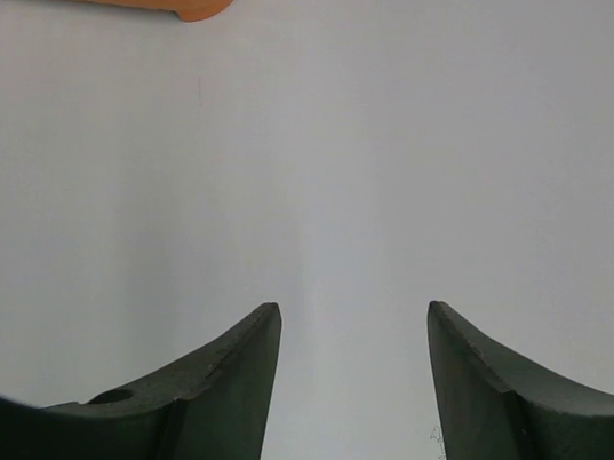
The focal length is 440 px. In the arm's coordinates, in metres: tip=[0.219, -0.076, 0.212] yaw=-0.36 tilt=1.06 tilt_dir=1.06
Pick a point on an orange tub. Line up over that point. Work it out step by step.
Orange tub: at (194, 0)
Going straight down, the gripper lands at: (288, 320)
Error right in the image ≈ -0.080 m
Error up in the image ≈ 0.243 m
Image right, in the arm's axes = (cos(yaw), sin(yaw)) = (cos(-0.36), sin(-0.36)) = (0.936, -0.352)
Image up, in the arm's axes = (-sin(yaw), cos(yaw)) = (0.352, 0.936)
Move = error right × image right + error up × image up = -0.080 × (0.936, -0.352) + 0.243 × (0.352, 0.936) = (0.011, 0.256) m
Goal = tip + move = (0.219, -0.076) + (0.011, 0.256) = (0.230, 0.180) m
Distance to move = √(0.011² + 0.256²) = 0.256 m
Lined up already (within 0.02 m)? 0.256 ≥ 0.02, so no
